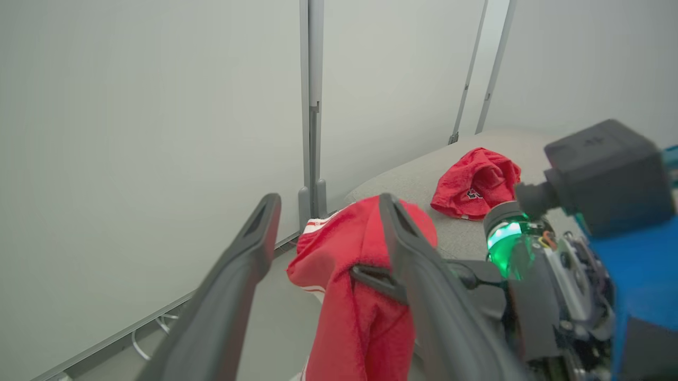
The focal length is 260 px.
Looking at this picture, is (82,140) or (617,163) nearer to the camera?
(617,163)

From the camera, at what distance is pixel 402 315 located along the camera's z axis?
0.478ft

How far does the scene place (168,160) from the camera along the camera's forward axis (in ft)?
1.70

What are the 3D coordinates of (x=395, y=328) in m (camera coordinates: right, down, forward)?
(0.033, 0.084, 0.147)

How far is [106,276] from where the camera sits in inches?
19.76

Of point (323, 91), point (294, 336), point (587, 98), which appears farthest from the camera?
point (587, 98)

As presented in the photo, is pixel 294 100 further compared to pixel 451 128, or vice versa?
pixel 451 128

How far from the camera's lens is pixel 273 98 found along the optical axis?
0.64 metres

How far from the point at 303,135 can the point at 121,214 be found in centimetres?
46.2

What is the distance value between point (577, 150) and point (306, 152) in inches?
28.47

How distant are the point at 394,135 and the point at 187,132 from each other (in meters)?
0.80

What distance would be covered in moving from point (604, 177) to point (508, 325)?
0.271 ft

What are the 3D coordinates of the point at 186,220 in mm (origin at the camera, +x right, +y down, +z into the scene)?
(-345, 86, 588)

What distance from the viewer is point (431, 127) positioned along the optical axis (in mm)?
1323

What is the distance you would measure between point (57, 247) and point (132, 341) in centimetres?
33.1

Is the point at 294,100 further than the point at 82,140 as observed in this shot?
Yes

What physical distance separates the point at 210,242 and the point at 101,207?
244mm

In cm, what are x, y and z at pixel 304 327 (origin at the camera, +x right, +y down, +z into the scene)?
(-8.6, 37.6, 66.6)

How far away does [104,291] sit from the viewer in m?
0.51

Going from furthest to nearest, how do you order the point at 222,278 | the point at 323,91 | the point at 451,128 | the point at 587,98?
the point at 451,128
the point at 587,98
the point at 323,91
the point at 222,278

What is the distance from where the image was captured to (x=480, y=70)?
133.6 centimetres

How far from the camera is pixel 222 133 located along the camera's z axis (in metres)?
0.58

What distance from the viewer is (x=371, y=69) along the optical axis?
855 mm
